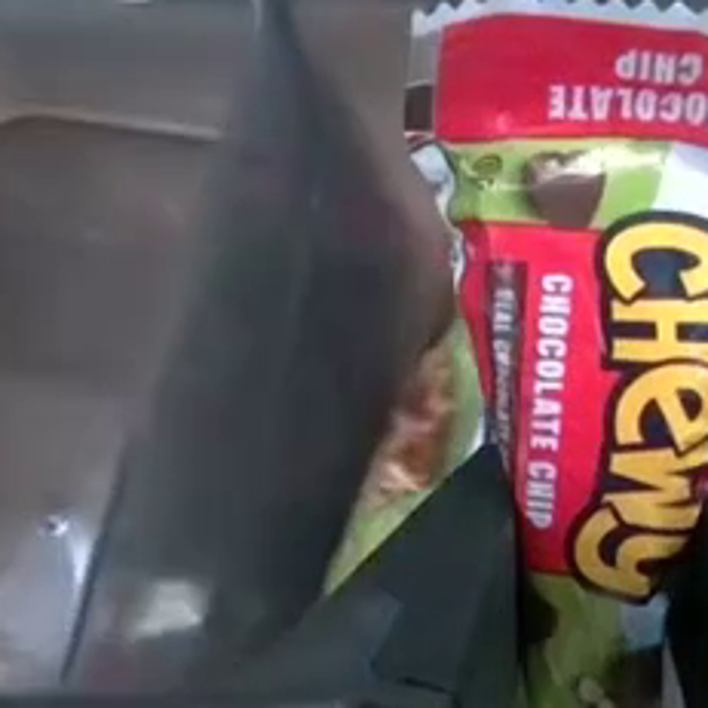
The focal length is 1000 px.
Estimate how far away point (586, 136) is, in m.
0.09
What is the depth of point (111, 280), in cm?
22.4
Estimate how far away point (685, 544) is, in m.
0.09
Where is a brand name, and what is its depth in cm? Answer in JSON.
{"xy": [666, 258], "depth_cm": 8.6}
